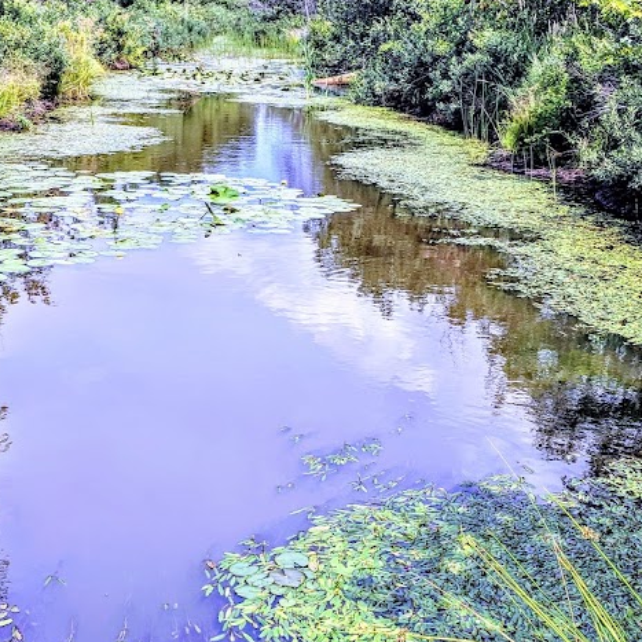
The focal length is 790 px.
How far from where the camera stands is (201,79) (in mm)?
17351

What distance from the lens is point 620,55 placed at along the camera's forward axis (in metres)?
6.80

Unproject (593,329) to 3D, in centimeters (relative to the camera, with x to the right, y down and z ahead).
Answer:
(147, 5, 437)

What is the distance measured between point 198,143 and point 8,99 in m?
2.39

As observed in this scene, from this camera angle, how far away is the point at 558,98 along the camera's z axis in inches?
305

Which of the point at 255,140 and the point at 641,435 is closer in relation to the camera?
the point at 641,435

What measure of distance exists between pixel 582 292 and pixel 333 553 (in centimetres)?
306

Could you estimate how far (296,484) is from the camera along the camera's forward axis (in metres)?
2.84

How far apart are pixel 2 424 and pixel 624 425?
8.46ft

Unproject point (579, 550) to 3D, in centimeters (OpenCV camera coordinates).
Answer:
(79, 70, 246)

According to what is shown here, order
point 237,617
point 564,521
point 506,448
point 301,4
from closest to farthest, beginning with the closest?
point 237,617 → point 564,521 → point 506,448 → point 301,4

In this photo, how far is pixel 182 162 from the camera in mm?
8514

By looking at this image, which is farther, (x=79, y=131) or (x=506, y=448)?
(x=79, y=131)

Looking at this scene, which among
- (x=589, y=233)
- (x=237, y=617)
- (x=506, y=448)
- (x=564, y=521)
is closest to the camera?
(x=237, y=617)

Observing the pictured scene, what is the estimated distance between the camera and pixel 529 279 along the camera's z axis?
5170 millimetres

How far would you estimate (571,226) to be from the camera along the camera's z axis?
6.45 metres

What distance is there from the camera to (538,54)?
30.6 ft

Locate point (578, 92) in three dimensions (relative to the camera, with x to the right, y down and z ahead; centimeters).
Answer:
(238, -212, 750)

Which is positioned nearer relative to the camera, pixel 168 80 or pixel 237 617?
pixel 237 617

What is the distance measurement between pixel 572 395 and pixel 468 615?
1.72m

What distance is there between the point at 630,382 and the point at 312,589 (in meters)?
2.17

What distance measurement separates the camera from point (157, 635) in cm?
209

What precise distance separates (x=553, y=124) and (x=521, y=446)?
556cm
